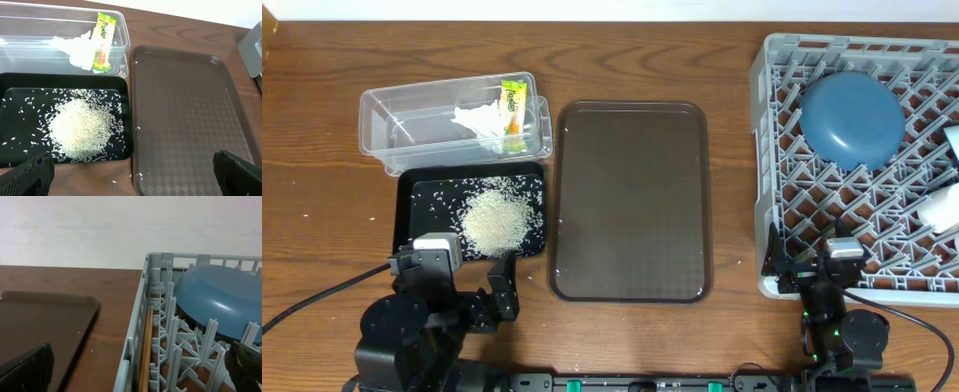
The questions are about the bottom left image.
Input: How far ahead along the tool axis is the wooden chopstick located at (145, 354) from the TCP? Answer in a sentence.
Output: Depth-wise, along the approach, the wooden chopstick located at (145, 354) lies in front of the fingers by 13.6 centimetres.
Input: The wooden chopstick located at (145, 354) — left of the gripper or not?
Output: No.
